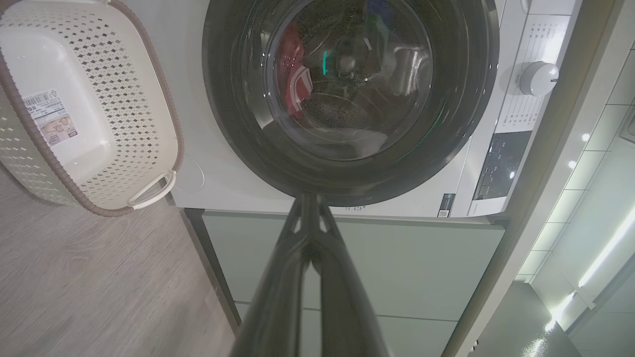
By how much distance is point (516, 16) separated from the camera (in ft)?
1.241

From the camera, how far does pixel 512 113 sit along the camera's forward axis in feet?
1.504

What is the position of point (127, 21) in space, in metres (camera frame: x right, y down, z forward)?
(-0.318, -0.282, 0.389)

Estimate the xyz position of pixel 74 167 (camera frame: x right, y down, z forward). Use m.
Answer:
(-0.458, -0.039, 0.438)

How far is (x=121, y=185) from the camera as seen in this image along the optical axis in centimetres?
45.2

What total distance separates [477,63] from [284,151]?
0.382 m

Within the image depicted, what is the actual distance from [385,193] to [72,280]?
64.6 cm

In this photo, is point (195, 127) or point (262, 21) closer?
point (262, 21)

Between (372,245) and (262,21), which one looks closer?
(262,21)

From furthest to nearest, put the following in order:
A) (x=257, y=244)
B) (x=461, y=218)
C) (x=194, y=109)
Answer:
1. (x=257, y=244)
2. (x=461, y=218)
3. (x=194, y=109)

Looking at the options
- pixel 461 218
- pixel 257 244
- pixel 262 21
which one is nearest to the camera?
pixel 262 21

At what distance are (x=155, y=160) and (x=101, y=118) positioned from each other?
0.441ft

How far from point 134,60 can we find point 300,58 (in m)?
0.327

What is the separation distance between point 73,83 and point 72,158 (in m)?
0.142

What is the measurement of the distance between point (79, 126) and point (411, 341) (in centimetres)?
118.6

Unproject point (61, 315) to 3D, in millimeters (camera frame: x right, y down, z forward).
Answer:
(-474, 236, 419)

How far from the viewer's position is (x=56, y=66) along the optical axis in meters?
0.402

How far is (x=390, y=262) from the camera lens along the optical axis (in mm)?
717

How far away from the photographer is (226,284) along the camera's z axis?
89.9 centimetres

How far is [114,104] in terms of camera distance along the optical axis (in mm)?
483

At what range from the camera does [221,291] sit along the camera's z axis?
3.347 feet

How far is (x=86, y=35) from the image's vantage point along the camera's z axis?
403mm

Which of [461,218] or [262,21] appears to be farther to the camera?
[461,218]
